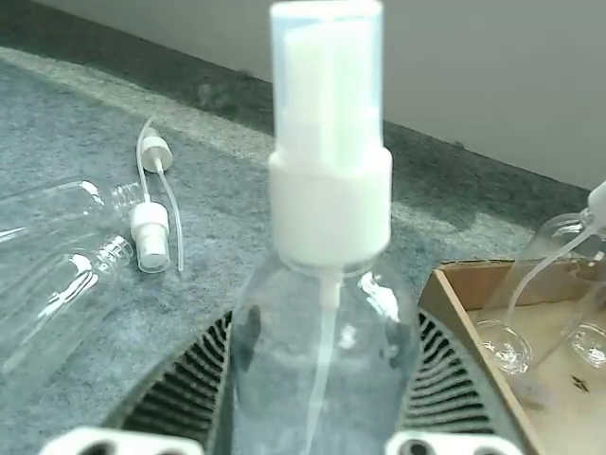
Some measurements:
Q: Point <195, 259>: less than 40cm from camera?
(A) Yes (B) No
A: A
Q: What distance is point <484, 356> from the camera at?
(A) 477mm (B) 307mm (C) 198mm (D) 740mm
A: C
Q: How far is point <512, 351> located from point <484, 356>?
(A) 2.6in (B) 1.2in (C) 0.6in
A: A
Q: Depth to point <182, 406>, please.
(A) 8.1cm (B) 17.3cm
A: A
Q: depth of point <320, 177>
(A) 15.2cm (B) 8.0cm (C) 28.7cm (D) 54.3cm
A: B
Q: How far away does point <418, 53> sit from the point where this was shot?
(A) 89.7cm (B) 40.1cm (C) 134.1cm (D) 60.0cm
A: B
